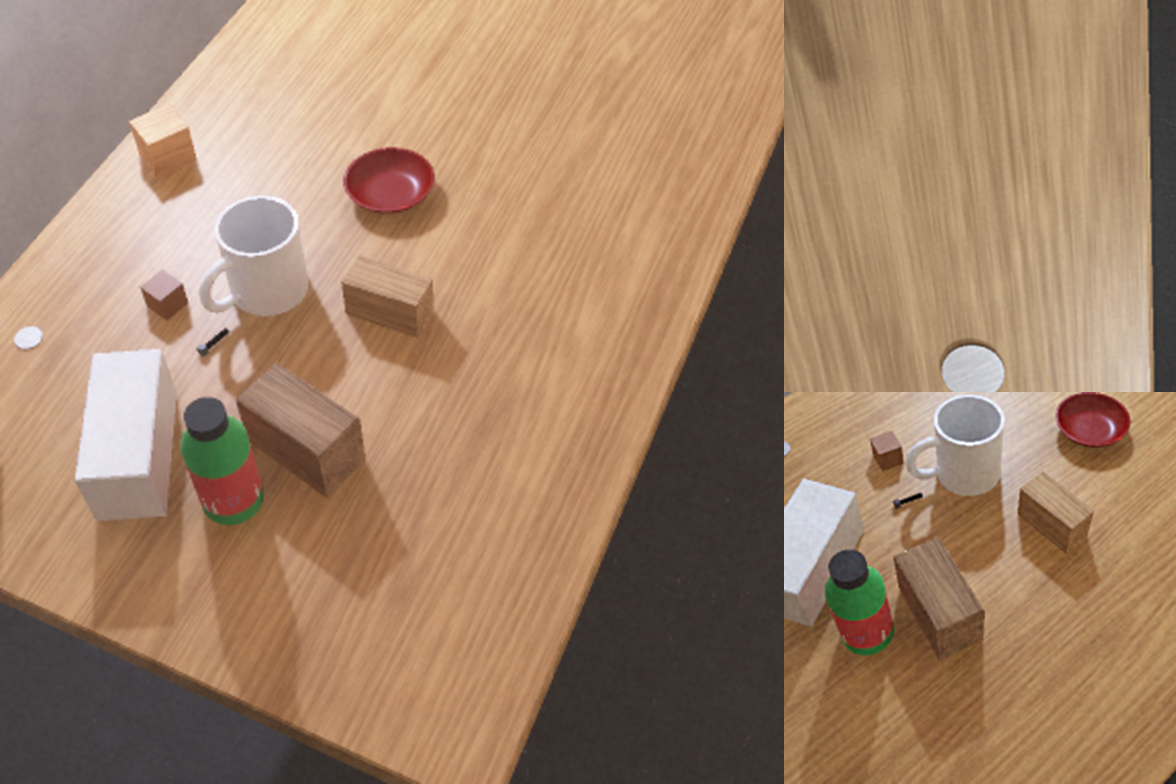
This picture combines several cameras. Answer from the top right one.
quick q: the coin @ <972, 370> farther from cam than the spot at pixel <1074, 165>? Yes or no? Yes
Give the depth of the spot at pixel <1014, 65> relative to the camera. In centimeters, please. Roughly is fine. 16 cm
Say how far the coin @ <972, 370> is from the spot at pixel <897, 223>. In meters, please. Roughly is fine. 0.07 m
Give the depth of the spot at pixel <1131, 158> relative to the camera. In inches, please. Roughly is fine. 7 in
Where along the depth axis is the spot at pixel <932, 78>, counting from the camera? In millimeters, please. 168 mm
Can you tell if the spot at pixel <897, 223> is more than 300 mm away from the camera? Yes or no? No
